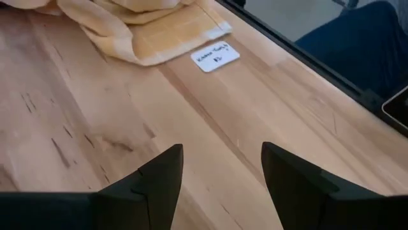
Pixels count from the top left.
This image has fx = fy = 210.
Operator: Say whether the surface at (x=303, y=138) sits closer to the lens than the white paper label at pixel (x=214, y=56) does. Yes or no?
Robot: yes
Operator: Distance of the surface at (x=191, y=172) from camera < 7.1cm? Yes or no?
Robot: no
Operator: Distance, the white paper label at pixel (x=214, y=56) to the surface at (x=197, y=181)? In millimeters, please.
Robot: I get 151mm.
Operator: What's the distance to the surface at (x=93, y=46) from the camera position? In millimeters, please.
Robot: 250mm or so.
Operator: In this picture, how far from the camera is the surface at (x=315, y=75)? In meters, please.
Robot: I'd say 0.236m.
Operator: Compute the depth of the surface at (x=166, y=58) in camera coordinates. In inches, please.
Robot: Close to 9.6in.
